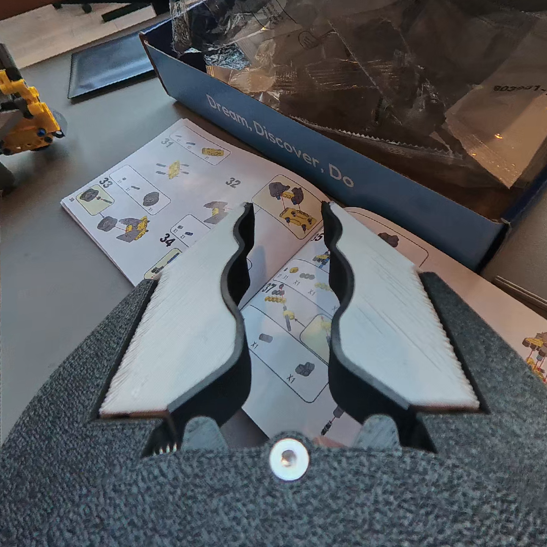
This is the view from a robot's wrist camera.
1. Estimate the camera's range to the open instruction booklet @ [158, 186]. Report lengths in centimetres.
26.9
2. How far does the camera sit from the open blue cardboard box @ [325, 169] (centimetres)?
21.3
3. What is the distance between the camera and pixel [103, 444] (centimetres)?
6.2
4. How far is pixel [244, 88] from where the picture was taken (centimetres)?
23.1
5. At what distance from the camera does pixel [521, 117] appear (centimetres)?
15.4
